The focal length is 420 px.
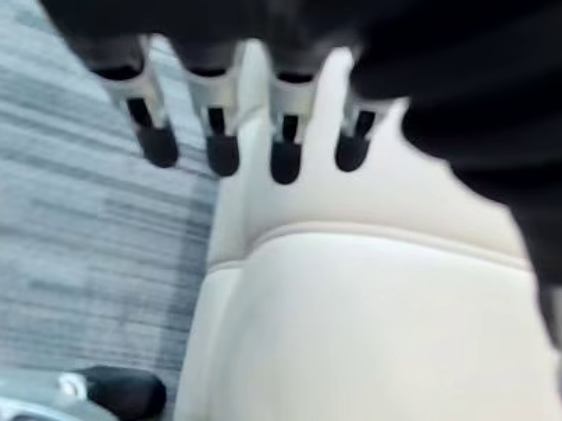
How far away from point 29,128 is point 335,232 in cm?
48.2

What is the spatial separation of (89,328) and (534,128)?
1.811 ft

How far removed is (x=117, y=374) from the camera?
48.5cm

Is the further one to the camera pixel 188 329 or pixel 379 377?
pixel 188 329

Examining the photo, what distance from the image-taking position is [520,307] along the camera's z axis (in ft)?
0.915

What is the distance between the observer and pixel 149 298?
1.818 ft

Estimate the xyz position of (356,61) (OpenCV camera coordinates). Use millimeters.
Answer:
(14, -27, 82)

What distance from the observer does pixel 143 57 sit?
0.340ft

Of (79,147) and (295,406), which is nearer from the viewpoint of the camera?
(295,406)

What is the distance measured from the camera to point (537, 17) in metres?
0.059

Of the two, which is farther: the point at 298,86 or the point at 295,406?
the point at 295,406

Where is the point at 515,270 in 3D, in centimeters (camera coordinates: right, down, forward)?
(16.3, 4.2, 28.8)

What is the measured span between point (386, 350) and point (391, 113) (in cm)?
16.3

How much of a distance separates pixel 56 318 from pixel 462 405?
469 millimetres

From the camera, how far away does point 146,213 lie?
1.932ft

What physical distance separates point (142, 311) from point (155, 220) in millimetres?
128

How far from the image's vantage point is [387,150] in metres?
0.292

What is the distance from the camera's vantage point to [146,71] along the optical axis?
0.367 ft

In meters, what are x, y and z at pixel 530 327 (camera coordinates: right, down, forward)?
(0.170, 0.080, 0.277)

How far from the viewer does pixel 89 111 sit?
603 mm

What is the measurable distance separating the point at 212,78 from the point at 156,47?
61.3cm

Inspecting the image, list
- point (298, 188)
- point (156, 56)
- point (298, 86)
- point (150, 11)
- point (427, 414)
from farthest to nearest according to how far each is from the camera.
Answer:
1. point (156, 56)
2. point (298, 188)
3. point (427, 414)
4. point (298, 86)
5. point (150, 11)

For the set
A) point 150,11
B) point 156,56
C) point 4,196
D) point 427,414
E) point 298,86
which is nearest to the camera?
point 150,11
